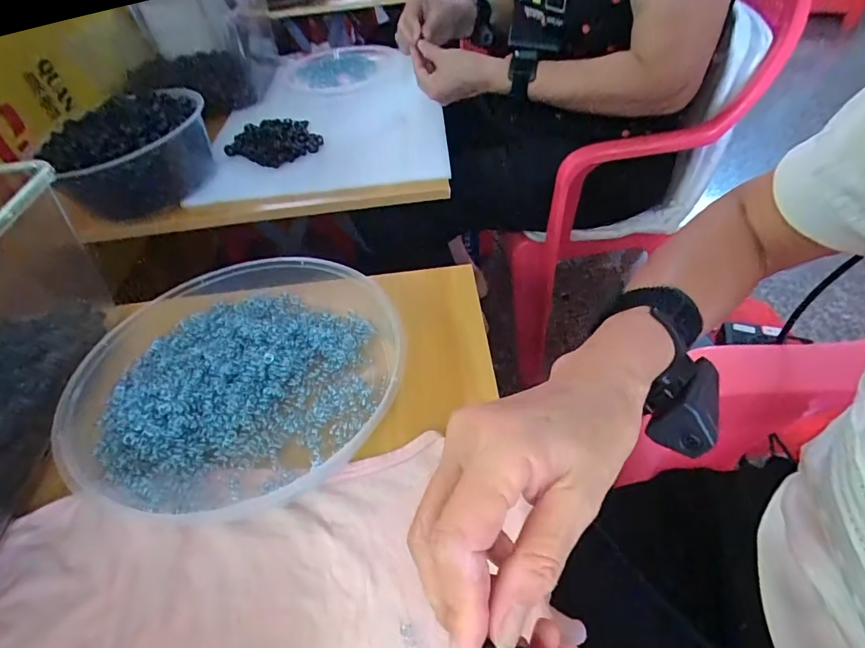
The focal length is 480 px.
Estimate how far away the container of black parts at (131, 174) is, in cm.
67.3
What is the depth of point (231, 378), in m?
0.343
